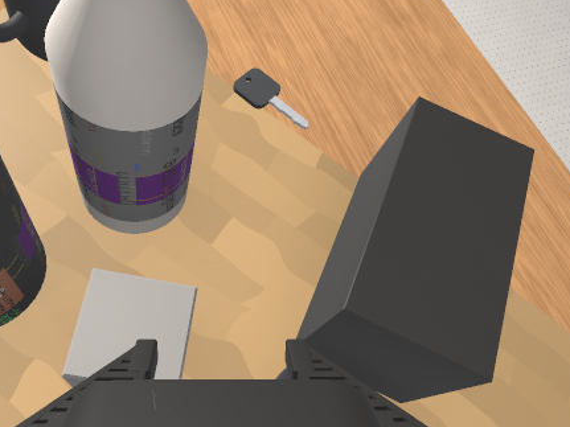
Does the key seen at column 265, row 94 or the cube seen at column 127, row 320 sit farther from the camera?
the key
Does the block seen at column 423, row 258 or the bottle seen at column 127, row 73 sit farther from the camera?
the block
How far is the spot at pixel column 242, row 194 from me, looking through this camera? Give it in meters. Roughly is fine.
0.29 m
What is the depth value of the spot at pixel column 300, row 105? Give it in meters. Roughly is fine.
0.33 m
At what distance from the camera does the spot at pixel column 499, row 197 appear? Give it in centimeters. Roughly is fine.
24 cm
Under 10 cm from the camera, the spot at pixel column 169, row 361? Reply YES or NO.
NO
